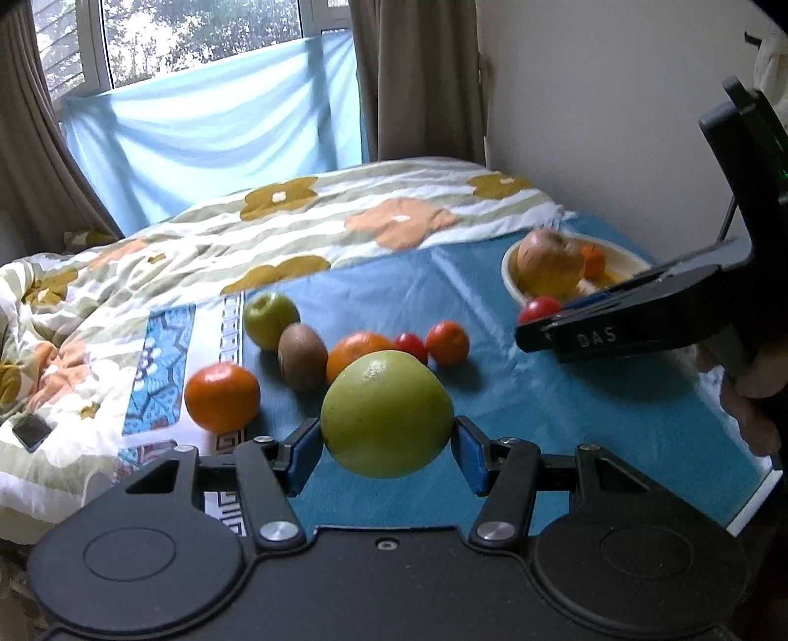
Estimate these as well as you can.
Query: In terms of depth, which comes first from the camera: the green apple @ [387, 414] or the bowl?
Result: green apple
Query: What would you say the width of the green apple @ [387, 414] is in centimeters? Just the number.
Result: 4.9
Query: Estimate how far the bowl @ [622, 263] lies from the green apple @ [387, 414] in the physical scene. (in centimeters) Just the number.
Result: 40.2
